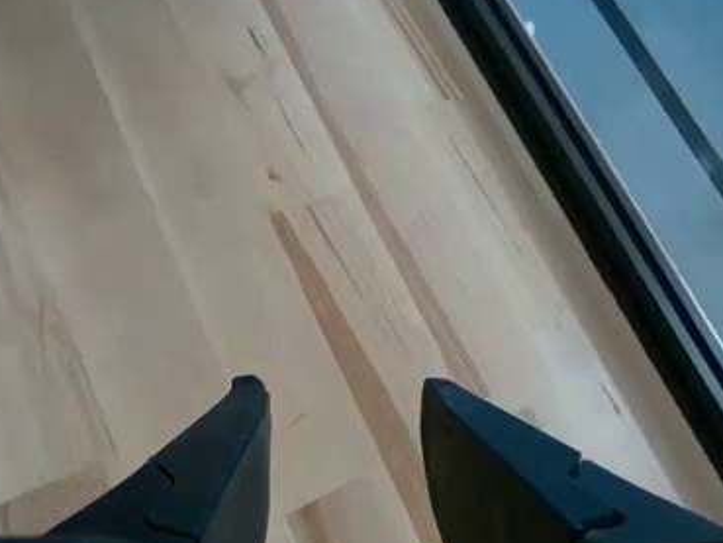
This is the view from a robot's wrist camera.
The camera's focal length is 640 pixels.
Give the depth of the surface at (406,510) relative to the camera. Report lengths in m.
0.241 metres

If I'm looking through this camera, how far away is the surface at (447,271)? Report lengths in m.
0.286 metres

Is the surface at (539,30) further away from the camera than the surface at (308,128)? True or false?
true

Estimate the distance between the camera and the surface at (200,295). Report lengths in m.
0.245 metres

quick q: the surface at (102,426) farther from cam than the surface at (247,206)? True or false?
false

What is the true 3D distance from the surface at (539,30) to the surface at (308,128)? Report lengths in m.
1.584 metres

